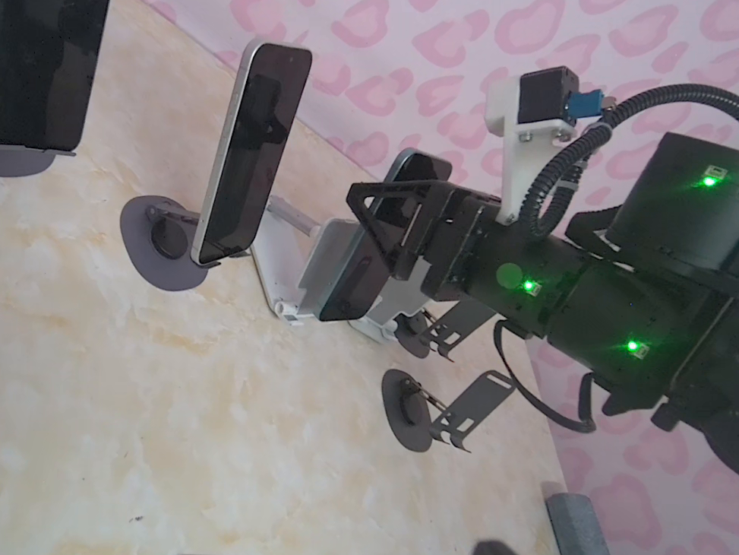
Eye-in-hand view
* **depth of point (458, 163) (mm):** 811
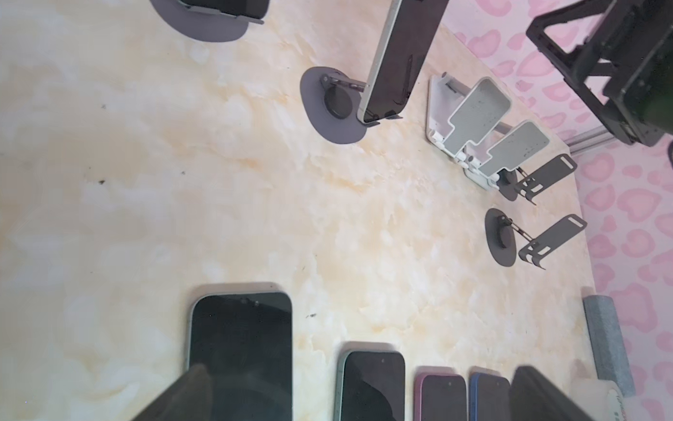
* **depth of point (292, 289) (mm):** 268
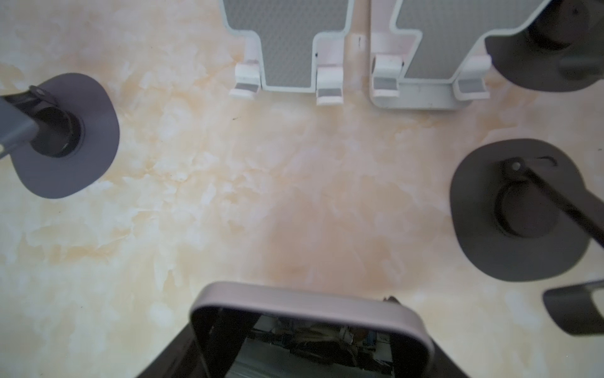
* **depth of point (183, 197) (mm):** 146
